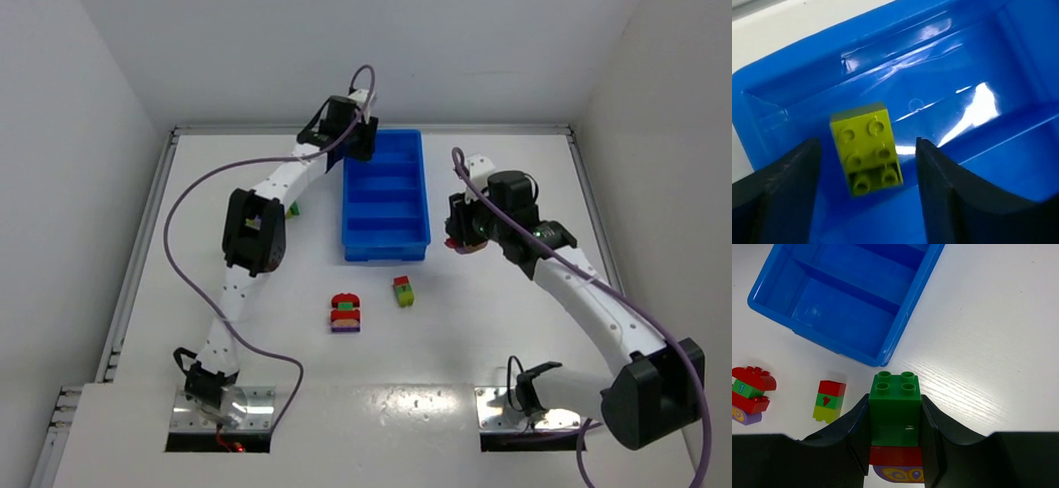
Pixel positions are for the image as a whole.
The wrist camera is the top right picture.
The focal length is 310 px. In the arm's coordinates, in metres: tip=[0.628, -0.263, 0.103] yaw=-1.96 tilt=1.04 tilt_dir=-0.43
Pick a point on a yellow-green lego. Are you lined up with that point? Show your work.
Yellow-green lego: at (866, 149)
Spot straight below the gripper: (866, 146)
Gap right in the image ≈ -0.001 m
Gap up in the image ≈ -0.001 m
Image right, in the arm's axes = (cos(yaw), sin(yaw)) = (cos(-1.96), sin(-1.96)) = (-0.379, -0.925)
Image up, in the arm's axes = (-sin(yaw), cos(yaw)) = (0.925, -0.379)
Move = gap right · image right + gap up · image up = -0.001 · (-0.379, -0.925) + (-0.001) · (0.925, -0.379) = (-0.001, 0.001) m
Target = tip + move = (0.628, -0.263) + (-0.001, 0.001) = (0.627, -0.262) m
Length of the move = √((-0.001)² + 0.001²) = 0.001 m
Lined up (within 0.02 m)? 0.001 < 0.02, so yes
